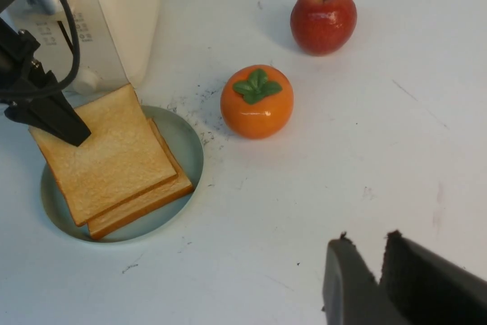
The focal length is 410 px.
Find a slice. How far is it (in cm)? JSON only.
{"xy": [111, 169], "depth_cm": 43.8}
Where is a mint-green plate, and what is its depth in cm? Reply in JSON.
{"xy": [179, 134], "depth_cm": 48.9}
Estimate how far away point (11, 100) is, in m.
0.367
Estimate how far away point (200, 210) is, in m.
0.434
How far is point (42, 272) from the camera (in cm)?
41.9
